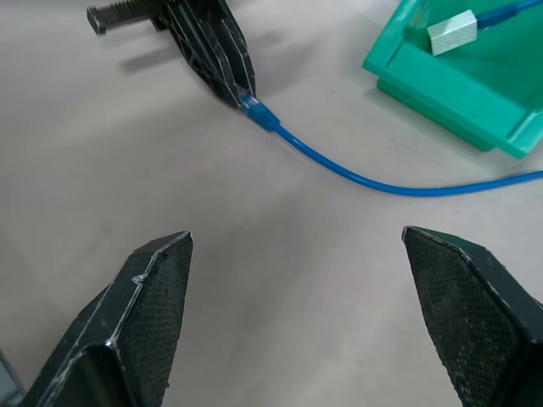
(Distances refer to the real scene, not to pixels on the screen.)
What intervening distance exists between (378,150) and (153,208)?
0.140 m

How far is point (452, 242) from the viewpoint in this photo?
7.9cm

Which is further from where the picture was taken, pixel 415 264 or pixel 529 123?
pixel 529 123

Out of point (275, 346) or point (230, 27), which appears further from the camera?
point (230, 27)

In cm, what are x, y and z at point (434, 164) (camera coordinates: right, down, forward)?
(10.6, -2.5, 21.0)

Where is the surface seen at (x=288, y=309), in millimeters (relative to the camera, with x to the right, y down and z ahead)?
(10, 47, 148)

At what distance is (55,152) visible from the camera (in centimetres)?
17.3

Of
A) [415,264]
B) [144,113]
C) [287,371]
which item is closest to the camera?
[415,264]

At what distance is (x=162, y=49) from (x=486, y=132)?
8.66 inches

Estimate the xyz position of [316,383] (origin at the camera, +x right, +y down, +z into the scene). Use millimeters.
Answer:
(20, 73, 134)

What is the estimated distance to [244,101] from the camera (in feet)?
0.676

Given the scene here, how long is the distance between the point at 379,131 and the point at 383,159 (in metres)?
0.024

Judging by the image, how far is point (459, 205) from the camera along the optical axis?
7.64 inches

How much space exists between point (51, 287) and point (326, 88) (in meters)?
0.201

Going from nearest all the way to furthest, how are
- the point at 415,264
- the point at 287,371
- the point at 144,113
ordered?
the point at 415,264 < the point at 287,371 < the point at 144,113

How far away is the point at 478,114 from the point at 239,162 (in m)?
0.152

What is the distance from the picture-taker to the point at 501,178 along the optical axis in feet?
0.693

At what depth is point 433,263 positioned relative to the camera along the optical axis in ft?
0.277

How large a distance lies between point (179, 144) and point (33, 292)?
0.100 meters

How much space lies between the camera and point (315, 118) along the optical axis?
0.218 meters

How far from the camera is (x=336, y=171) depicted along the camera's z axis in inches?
7.71

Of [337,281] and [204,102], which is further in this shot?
[204,102]

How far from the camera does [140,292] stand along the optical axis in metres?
0.066
